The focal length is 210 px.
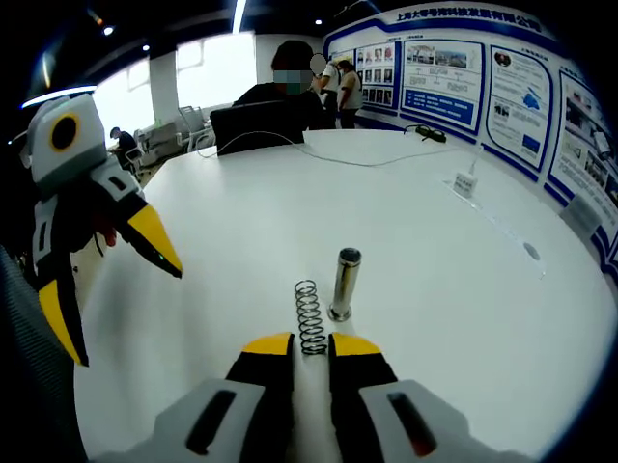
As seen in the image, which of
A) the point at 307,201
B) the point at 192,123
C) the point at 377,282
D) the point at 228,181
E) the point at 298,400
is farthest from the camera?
the point at 192,123

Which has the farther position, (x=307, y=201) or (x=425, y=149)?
(x=425, y=149)

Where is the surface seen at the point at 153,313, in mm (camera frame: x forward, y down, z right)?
(123, 63, -134)

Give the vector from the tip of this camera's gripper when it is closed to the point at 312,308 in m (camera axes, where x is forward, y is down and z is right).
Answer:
(0.013, -0.012, -0.004)

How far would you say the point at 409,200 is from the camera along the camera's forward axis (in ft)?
0.850

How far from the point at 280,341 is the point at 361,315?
0.209 ft

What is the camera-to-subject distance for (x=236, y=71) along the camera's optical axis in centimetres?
290.2

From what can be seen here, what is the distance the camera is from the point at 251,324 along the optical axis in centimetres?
12.7

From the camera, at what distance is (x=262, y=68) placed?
119.67 inches

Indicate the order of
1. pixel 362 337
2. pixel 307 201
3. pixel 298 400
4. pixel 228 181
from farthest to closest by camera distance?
pixel 228 181, pixel 307 201, pixel 362 337, pixel 298 400

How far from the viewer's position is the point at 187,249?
0.606ft

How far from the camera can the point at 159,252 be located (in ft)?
0.275

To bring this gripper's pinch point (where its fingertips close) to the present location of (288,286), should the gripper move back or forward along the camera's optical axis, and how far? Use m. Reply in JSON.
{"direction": "forward", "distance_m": 0.028}

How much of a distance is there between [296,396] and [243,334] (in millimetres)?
55

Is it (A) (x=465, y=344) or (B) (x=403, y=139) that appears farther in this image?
(B) (x=403, y=139)

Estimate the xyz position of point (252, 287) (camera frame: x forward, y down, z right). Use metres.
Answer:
(0.151, 0.039, -0.047)

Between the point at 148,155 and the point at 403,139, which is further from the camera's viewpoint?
the point at 148,155

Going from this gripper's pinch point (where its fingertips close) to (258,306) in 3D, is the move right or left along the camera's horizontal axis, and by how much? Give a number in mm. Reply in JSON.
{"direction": "left", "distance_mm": 43}

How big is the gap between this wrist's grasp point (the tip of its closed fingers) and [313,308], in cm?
1.8

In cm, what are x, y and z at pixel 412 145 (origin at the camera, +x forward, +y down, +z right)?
(54.9, -30.1, 32.3)

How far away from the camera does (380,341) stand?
116mm

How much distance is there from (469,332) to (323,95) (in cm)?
249.3

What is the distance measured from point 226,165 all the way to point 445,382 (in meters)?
0.467

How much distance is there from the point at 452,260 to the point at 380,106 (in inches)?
125.99

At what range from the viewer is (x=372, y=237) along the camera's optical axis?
197mm

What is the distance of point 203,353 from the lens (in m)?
0.106

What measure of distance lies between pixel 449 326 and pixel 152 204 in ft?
1.401
